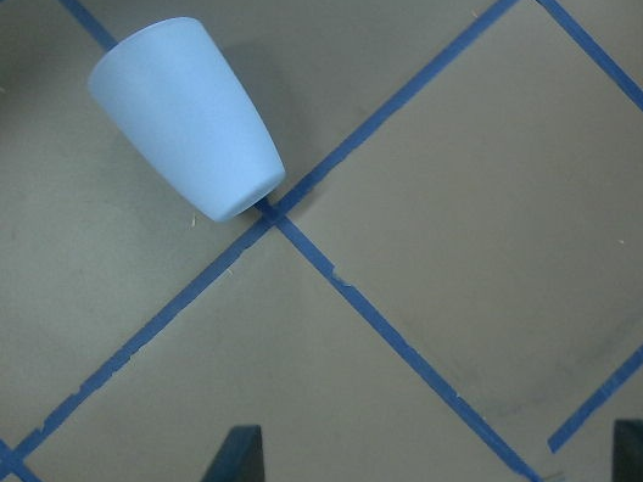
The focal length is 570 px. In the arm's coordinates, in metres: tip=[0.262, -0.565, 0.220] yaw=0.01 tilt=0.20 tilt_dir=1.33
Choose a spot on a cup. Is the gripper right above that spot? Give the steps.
Cup: pixel (166, 84)
Going straight down, the gripper lands at: (397, 348)
Error right in the image ≈ -0.129 m
Error up in the image ≈ 0.157 m
Image right, in the arm's axes = (cos(yaw), sin(yaw)) = (cos(0.01), sin(0.01)) = (1.000, 0.010)
Image up, in the arm's axes = (-sin(yaw), cos(yaw)) = (-0.010, 1.000)
Move = error right × image right + error up × image up = -0.129 × (1.000, 0.010) + 0.157 × (-0.010, 1.000) = (-0.131, 0.156) m
Target = tip + move = (0.262, -0.565) + (-0.131, 0.156) = (0.131, -0.409) m
Distance to move = √((-0.131)² + 0.156²) = 0.204 m
Lined up (within 0.02 m)? 0.204 ≥ 0.02, so no
